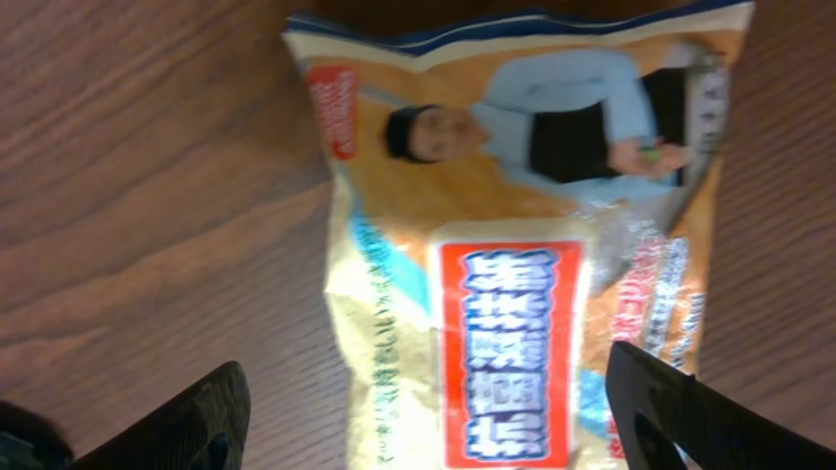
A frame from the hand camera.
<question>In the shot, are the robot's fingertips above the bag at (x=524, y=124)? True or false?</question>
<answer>false</answer>
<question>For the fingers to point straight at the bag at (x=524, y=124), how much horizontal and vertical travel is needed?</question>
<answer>3.0cm right, 5.0cm up</answer>
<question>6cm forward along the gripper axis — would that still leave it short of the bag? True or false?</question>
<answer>false</answer>
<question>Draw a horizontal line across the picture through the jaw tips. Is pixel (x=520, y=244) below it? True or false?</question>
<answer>false</answer>
